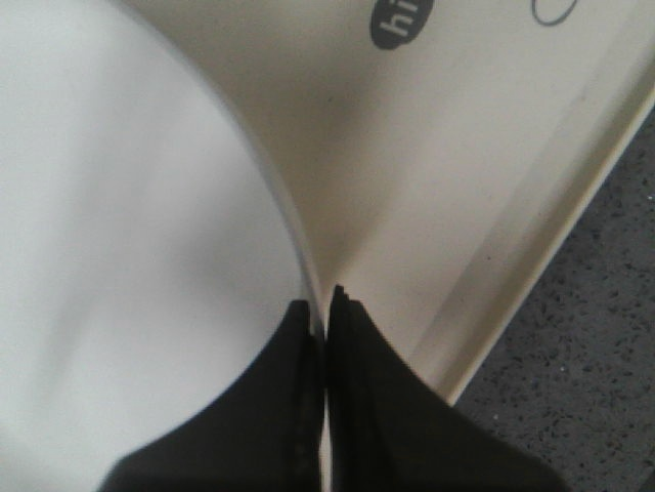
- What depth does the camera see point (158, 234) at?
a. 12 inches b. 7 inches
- b
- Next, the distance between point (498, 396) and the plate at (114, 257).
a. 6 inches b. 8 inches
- a
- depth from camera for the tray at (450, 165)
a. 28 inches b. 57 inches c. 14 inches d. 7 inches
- d
